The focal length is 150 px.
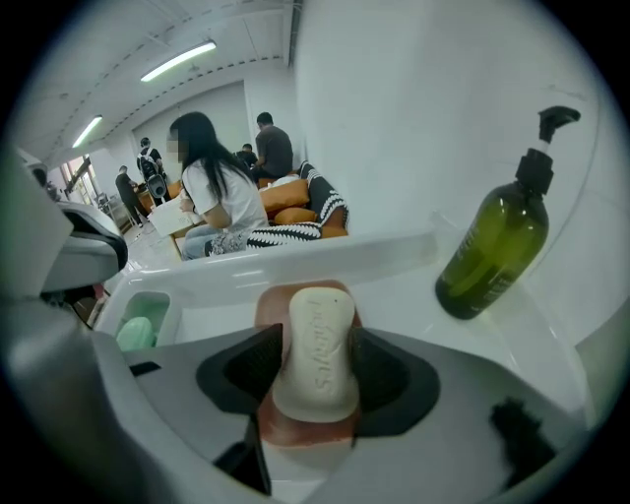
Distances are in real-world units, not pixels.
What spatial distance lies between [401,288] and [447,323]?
60 mm

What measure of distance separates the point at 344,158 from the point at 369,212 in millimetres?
305

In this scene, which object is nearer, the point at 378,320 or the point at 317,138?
the point at 378,320

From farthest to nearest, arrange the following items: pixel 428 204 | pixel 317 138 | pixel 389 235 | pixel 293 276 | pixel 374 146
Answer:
pixel 317 138 → pixel 374 146 → pixel 428 204 → pixel 389 235 → pixel 293 276

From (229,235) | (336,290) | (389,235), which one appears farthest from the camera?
(229,235)

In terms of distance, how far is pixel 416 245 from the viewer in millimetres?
171

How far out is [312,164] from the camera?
1.45 meters

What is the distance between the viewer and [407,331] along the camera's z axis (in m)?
0.11

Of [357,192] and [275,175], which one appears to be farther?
[275,175]

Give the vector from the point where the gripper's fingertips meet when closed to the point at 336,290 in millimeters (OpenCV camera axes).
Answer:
(23, -20, 17)

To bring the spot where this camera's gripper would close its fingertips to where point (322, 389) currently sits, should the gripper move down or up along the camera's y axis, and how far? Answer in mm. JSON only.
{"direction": "down", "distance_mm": 27}

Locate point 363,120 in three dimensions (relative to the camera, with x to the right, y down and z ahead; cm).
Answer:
(13.6, -38.7, 33.7)

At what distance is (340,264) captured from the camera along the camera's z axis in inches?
6.09

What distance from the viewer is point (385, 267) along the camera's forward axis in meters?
0.16

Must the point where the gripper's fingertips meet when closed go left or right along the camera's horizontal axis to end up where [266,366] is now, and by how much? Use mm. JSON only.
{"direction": "left", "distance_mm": 22}

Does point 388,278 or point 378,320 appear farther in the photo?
point 388,278

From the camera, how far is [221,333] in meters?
0.11

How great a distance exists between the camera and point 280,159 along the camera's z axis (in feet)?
5.13

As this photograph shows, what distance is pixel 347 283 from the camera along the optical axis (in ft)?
0.50

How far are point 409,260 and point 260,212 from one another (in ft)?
2.38

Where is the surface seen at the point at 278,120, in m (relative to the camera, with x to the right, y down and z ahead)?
(-0.794, -2.687, 2.364)

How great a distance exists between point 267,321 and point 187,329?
89 millimetres

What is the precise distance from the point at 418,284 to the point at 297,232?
51.2 centimetres

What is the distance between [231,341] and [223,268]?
0.345 ft

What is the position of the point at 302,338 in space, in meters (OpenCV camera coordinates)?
(-0.010, 0.061, 0.097)

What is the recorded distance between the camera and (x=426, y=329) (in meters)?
0.11

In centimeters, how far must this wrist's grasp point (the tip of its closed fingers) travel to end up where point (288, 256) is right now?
6.9
